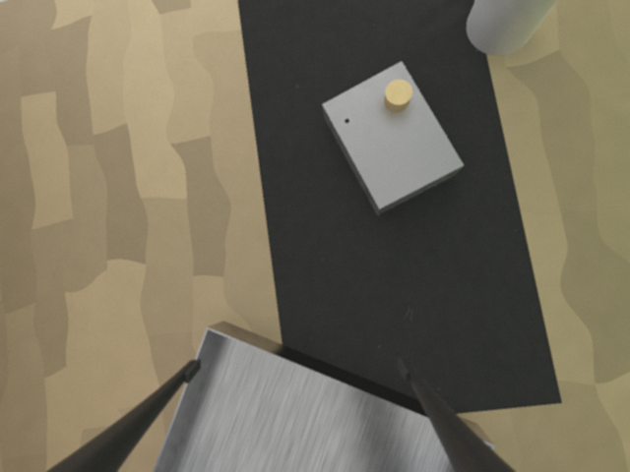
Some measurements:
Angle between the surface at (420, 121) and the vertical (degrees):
90
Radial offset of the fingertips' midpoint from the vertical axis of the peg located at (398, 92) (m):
0.220
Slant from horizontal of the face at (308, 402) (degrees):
0
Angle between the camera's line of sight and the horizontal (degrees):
81
